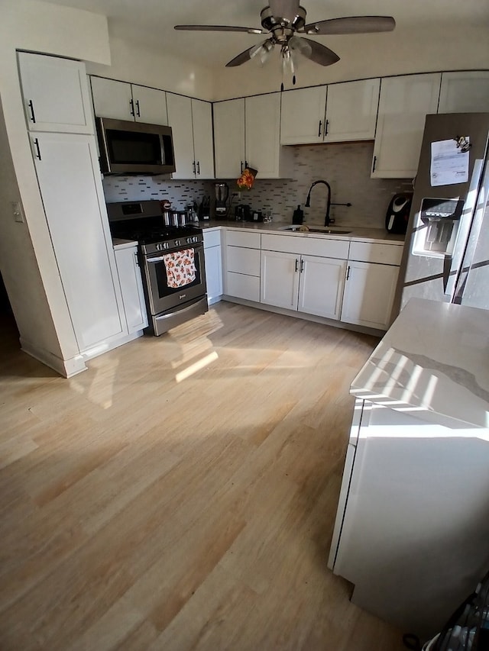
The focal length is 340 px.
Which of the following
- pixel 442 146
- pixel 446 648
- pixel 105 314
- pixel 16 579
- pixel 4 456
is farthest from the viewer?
pixel 105 314

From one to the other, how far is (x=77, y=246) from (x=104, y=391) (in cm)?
109

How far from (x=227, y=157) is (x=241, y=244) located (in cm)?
104

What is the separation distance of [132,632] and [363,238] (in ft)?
9.39

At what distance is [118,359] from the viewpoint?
9.34ft

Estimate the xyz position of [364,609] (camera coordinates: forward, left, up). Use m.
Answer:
(1.19, -0.42, -1.00)

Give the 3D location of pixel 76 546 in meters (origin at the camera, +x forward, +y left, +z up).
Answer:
(1.40, 0.69, -0.91)

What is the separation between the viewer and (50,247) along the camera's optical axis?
234 centimetres

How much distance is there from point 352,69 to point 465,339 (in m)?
2.80

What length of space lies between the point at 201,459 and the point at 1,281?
135 inches

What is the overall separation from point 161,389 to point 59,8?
98.2 inches

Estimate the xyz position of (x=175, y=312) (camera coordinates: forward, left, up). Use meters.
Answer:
(3.29, 0.67, 0.13)

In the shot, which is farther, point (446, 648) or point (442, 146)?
point (442, 146)

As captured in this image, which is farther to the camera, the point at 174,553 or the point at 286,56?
the point at 286,56

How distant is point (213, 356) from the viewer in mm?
2869

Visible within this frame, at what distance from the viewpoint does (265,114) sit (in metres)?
3.39

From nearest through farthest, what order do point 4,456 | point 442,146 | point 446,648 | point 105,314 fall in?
point 446,648
point 4,456
point 442,146
point 105,314

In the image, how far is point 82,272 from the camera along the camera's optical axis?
2572 mm

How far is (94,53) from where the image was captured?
228 cm

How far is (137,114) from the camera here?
118 inches

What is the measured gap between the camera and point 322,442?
1926mm

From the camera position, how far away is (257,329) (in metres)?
3.35

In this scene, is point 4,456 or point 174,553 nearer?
point 174,553
